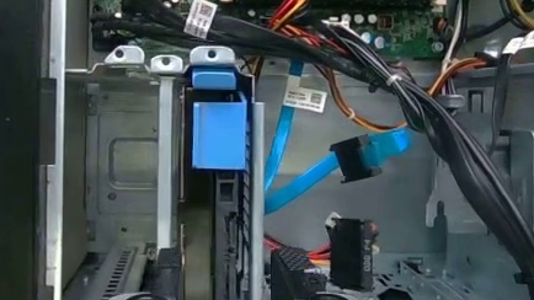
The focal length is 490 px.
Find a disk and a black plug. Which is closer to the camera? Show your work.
Disk: pixel (219, 133), depth ≈ 19.1 cm
Black plug: pixel (357, 157), depth ≈ 16.2 cm
Depths: 16.2 < 19.1
Closer: black plug
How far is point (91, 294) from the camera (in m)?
0.254
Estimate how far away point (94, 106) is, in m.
0.343
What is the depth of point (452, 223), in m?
0.289
